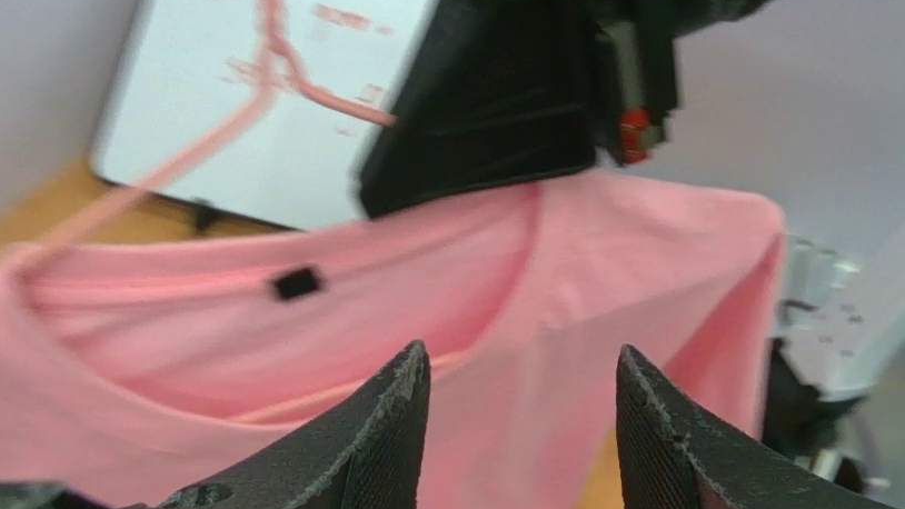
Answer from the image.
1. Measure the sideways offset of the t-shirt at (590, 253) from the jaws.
right 2.3 cm
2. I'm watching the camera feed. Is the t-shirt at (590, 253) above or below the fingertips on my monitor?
above
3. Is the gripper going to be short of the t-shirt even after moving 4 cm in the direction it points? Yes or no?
yes
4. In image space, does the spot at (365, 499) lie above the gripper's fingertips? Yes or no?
no
